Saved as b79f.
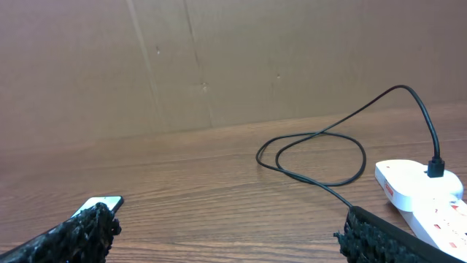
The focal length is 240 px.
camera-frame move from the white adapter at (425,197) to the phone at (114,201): 418 mm to the left, 52 mm down and 162 mm forward
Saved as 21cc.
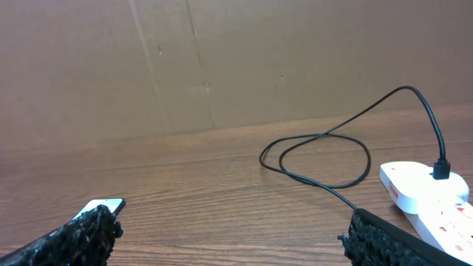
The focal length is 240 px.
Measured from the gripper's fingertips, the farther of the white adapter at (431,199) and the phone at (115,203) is the phone.
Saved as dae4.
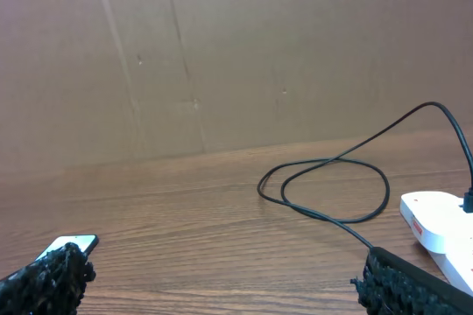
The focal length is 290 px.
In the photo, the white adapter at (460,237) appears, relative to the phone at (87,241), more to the right.
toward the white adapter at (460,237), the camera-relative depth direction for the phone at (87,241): closer
